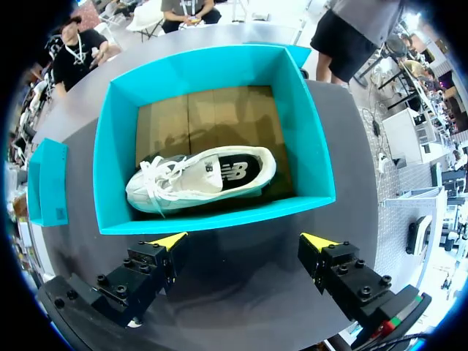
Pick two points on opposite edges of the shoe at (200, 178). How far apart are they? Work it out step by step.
Physical size: about 7.5 cm
Endpoints: (195, 154), (206, 203)
Apparent size = sqrt((206 - 195)^2 + (203 - 154)^2) = 50 px
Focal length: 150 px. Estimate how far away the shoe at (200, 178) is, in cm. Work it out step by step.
Distance = focal length * physical size / apparent size = 150 * 7.5 / 50 = 22.5 cm
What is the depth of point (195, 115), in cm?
31.9
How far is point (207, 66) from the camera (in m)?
0.245
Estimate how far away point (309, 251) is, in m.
0.087
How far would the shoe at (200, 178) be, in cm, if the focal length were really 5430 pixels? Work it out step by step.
Distance = focal length * physical size / apparent size = 5430 * 7.5 / 50 = 814.5 cm
